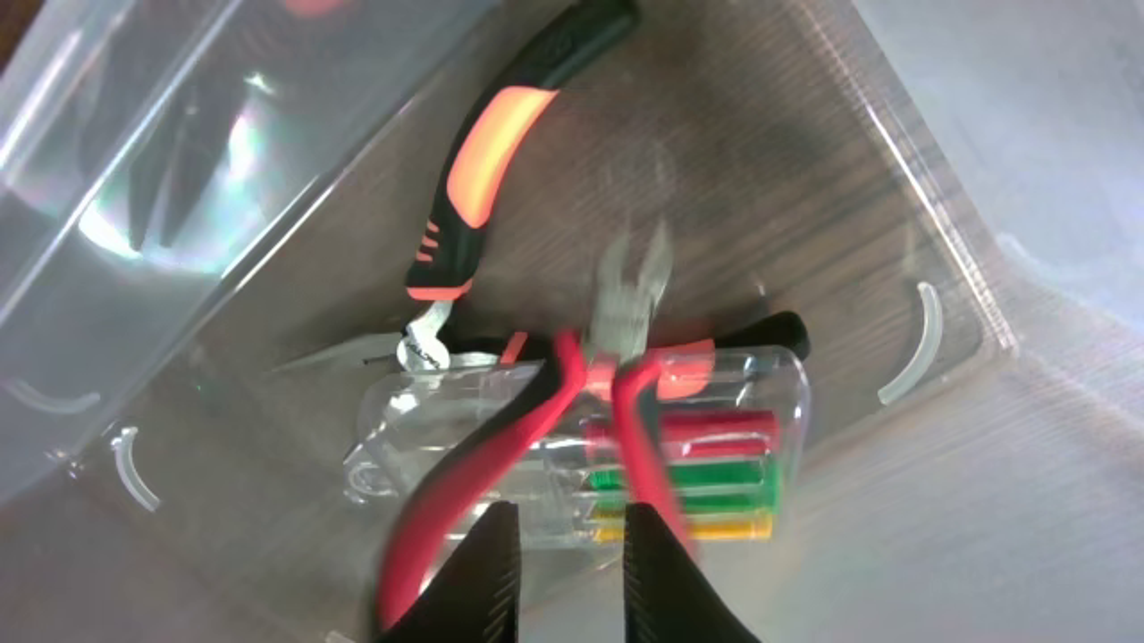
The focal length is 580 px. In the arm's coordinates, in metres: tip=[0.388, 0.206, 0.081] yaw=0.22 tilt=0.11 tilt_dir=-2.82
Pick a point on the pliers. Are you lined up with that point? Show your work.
Pliers: at (562, 374)
Where the gripper would land: (600, 317)
Gap right in the image ≈ -0.010 m
Gap up in the image ≈ -0.012 m
Image right, in the arm's axes = (cos(yaw), sin(yaw)) = (cos(0.22), sin(0.22)) = (0.976, 0.218)
Image up, in the arm's axes = (-sin(yaw), cos(yaw)) = (-0.218, 0.976)
Move = gap right · image right + gap up · image up = -0.010 · (0.976, 0.218) + (-0.012) · (-0.218, 0.976) = (-0.007, -0.014) m
Goal = tip + move = (0.388, 0.206) + (-0.007, -0.014) = (0.381, 0.192) m
Distance to move = √((-0.007)² + (-0.014)²) = 0.016 m
Lined up (within 0.02 m)? 0.016 < 0.02, so yes
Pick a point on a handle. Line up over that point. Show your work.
Handle: at (549, 54)
Where the gripper would land: (600, 317)
Gap right in the image ≈ -0.014 m
Gap up in the image ≈ 0.071 m
Image right, in the arm's axes = (cos(yaw), sin(yaw)) = (cos(0.22), sin(0.22)) = (0.976, 0.218)
Image up, in the arm's axes = (-sin(yaw), cos(yaw)) = (-0.218, 0.976)
Move = gap right · image right + gap up · image up = -0.014 · (0.976, 0.218) + 0.071 · (-0.218, 0.976) = (-0.029, 0.066) m
Goal = tip + move = (0.388, 0.206) + (-0.029, 0.066) = (0.359, 0.272) m
Distance to move = √((-0.029)² + 0.066²) = 0.072 m
Already lined up (within 0.02 m)? 0.072 ≥ 0.02, so no
